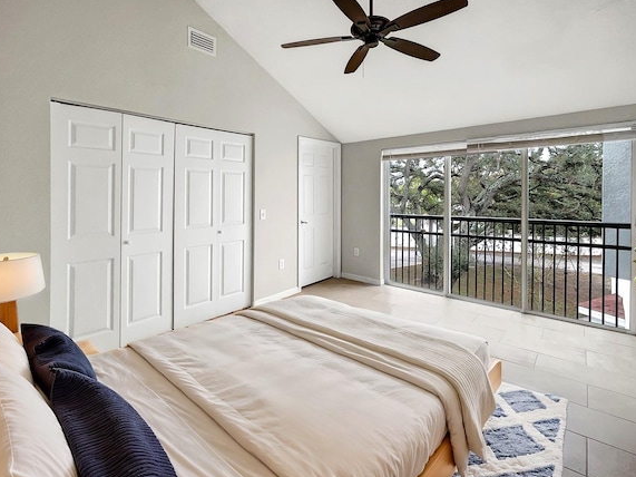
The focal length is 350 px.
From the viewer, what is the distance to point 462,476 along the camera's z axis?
1.40 m

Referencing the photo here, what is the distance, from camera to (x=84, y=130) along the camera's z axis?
2664 millimetres

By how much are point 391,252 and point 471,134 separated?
6.32 ft

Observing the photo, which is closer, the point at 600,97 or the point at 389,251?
the point at 600,97

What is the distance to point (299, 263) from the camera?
463 centimetres

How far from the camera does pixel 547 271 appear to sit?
3878 millimetres

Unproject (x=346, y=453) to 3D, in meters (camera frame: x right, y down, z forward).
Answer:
(0.09, 0.63, 1.03)

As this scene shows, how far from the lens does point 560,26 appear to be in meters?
2.52

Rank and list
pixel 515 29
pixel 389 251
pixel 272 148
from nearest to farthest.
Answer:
pixel 515 29
pixel 272 148
pixel 389 251

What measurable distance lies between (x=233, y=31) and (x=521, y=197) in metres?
3.57

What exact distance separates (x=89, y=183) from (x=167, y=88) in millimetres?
1069

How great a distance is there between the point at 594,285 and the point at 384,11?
11.3ft

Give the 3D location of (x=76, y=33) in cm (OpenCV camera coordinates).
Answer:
(-178, -150, 254)

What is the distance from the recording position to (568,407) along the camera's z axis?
2.15 meters

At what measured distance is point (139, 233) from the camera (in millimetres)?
3050

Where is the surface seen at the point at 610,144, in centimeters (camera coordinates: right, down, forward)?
(284, -91, 331)

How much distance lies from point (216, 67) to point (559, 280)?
4307 millimetres

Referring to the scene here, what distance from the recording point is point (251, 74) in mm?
3794

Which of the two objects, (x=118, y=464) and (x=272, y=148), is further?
(x=272, y=148)

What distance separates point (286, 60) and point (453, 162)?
2353 millimetres

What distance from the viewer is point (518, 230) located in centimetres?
398

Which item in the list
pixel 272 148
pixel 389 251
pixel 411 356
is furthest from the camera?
pixel 389 251

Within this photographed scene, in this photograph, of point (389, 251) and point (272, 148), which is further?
point (389, 251)
